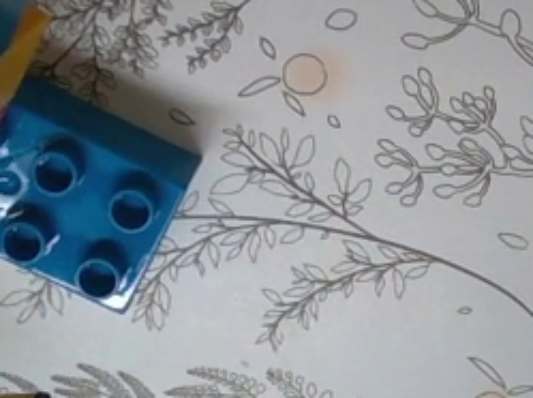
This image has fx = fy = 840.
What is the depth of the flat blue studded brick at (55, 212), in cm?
16.5
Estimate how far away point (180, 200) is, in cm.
16.6
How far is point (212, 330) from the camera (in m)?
0.19
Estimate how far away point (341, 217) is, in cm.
18.4
